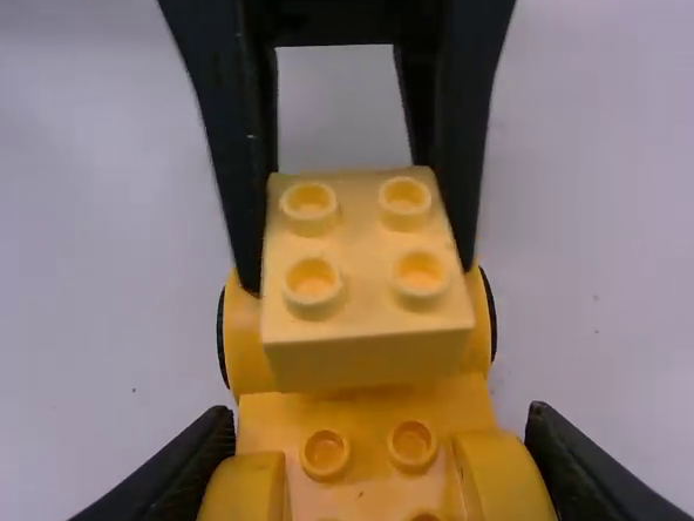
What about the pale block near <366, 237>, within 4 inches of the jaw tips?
yes
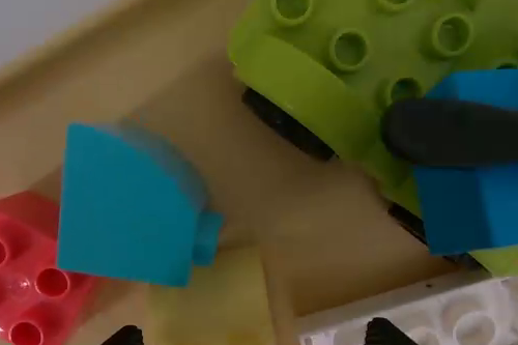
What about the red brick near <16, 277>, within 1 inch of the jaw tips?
no
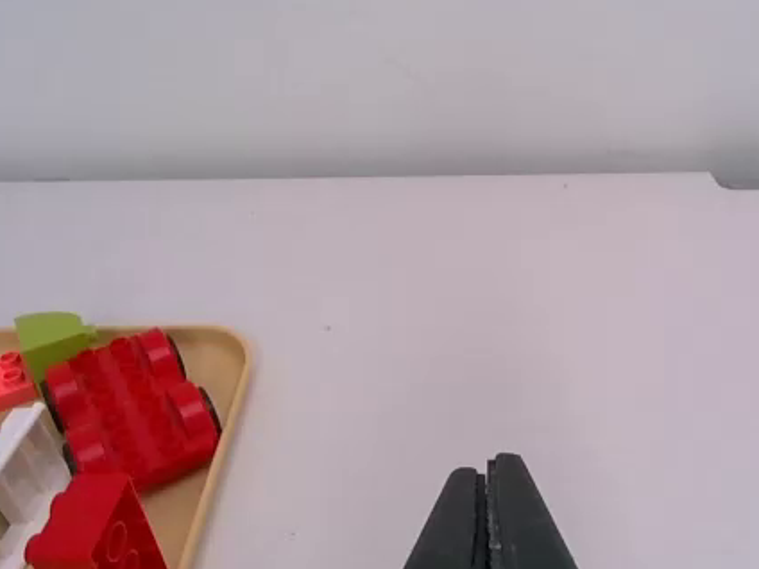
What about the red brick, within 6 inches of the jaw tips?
no
